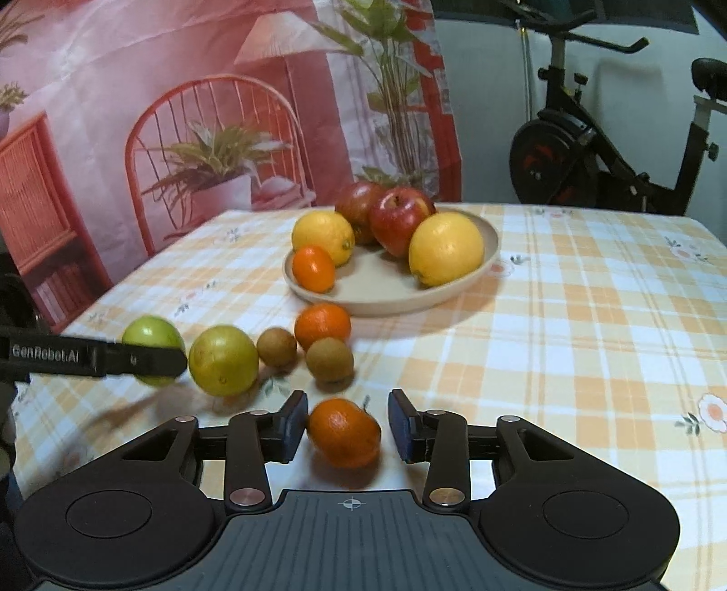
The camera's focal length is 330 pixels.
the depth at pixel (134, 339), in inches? 7.2 inches
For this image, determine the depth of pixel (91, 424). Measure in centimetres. 21.2 centimetres
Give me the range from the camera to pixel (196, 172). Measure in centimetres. 63.0 centimetres
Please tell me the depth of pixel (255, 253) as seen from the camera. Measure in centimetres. 41.7 centimetres
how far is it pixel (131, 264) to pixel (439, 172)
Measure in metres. 0.868 metres
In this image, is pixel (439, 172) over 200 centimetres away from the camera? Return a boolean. false
